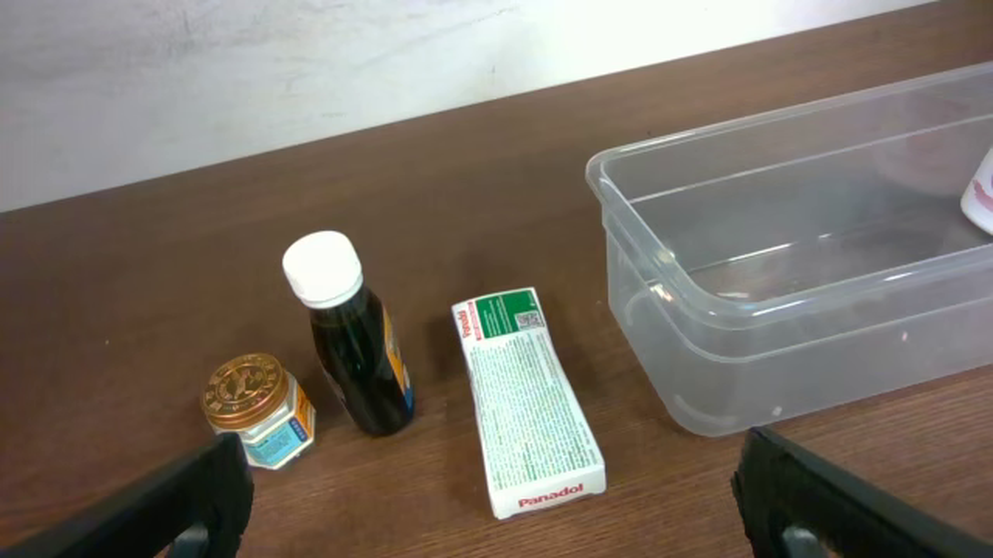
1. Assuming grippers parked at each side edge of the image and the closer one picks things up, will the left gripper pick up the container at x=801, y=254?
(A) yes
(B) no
(B) no
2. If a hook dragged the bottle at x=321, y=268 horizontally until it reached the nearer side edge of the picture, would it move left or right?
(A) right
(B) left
(B) left
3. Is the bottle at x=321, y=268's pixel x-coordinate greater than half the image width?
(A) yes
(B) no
(B) no
